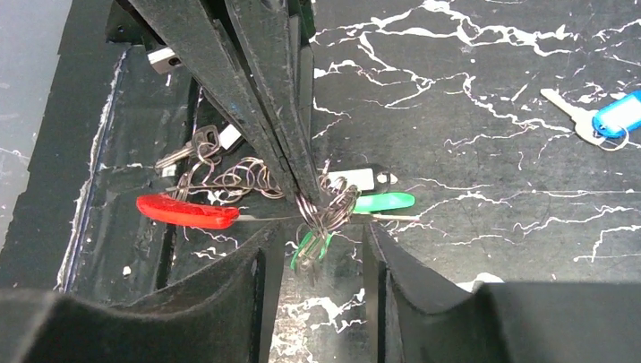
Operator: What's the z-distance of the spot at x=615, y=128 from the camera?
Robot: Maybe 24.4 centimeters.
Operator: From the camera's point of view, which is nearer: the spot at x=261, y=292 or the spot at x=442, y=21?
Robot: The spot at x=261, y=292, I think.
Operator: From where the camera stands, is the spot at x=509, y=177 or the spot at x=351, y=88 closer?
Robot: Pretty sure it's the spot at x=509, y=177.
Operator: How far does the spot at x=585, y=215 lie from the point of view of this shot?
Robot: That's 23.3 centimeters.
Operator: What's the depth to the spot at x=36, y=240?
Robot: It's roughly 28.3 centimeters from the lens.
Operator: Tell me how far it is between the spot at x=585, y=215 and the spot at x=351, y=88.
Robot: roughly 17.8 centimeters
